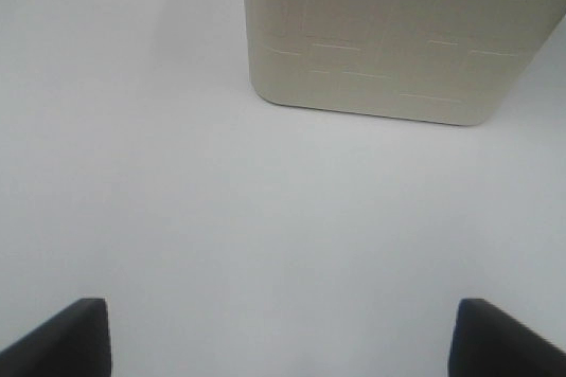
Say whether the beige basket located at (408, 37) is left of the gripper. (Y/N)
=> N
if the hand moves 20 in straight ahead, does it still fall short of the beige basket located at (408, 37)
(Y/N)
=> N
